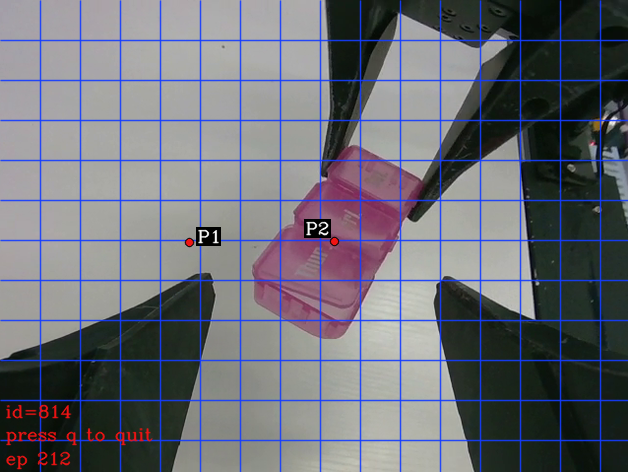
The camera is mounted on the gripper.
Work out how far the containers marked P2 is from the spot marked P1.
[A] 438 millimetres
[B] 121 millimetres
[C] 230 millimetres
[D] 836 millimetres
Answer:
[C]
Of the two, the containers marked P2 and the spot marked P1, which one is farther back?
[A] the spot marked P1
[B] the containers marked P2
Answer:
[A]
